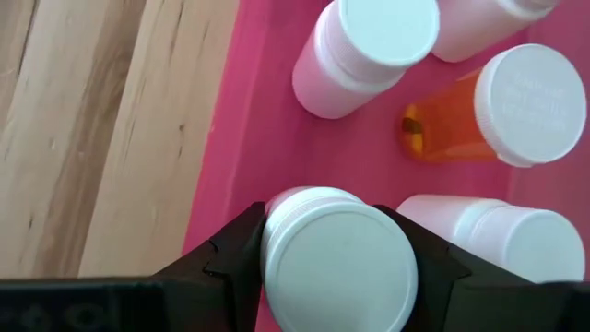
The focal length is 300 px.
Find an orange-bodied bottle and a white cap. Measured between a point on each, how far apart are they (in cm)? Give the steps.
Orange-bodied bottle: at (507, 116), depth ≈ 10.8 cm
White cap: at (529, 101), depth ≈ 11.0 cm
Offset across the image ≈ 1.2 cm
Depth offset = 11.0 − 10.8 = 0.2 cm
Straight-line distance = √(offset across the image² + depth offset²) = √(1.2² + 0.2²) = 1.2 cm
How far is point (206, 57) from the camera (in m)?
0.154
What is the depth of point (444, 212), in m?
0.130
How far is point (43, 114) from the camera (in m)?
0.137
